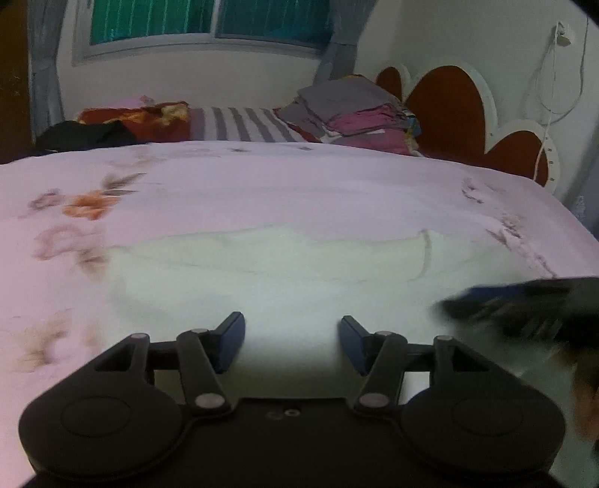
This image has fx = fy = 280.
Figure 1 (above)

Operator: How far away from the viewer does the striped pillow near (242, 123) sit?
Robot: about 127.5 centimeters
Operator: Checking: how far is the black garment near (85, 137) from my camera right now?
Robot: about 65.6 centimeters
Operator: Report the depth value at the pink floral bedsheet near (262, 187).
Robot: about 28.2 centimeters
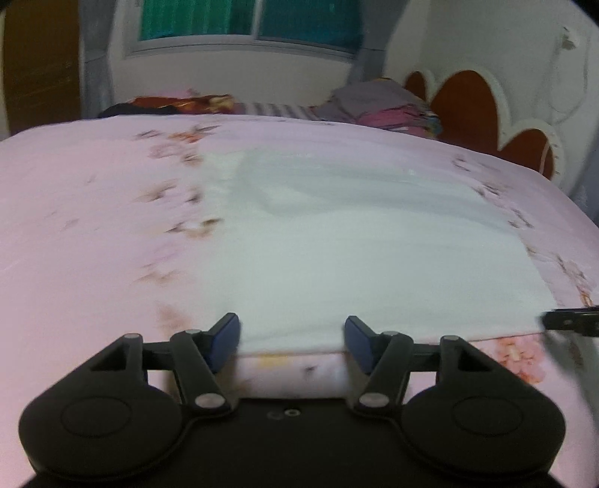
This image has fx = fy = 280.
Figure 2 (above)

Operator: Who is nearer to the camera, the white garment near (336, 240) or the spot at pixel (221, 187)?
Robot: the white garment near (336, 240)
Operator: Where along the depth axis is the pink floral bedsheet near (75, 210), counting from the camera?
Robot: about 21.2 centimeters
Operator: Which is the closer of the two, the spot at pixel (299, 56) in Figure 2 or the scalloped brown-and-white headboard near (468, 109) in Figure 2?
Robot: the scalloped brown-and-white headboard near (468, 109) in Figure 2
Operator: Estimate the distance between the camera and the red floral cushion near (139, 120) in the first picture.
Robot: about 89.7 centimeters
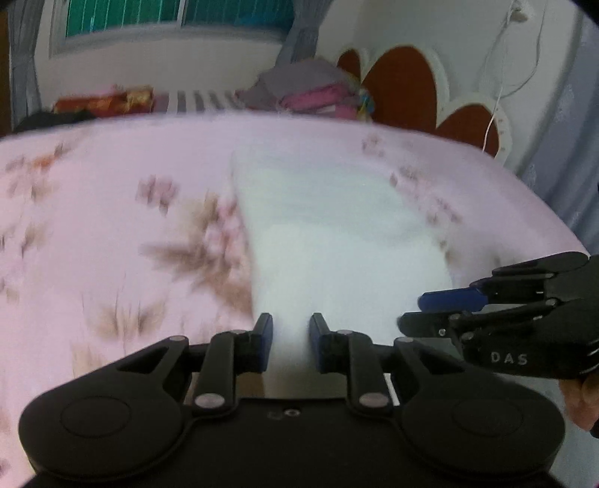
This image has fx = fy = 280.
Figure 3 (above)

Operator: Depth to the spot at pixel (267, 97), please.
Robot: about 133.3 centimeters
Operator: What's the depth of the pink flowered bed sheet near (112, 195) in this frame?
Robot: about 24.1 centimeters
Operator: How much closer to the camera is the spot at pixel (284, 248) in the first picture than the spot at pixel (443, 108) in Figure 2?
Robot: 111.4 centimeters
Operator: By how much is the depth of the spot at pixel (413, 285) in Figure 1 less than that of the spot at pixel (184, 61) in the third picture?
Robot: 110.6 centimeters
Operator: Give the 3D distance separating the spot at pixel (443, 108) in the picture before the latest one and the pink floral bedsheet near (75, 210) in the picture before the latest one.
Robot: about 179.4 centimeters
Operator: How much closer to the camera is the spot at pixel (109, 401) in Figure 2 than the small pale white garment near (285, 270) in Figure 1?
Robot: 15.3 centimeters
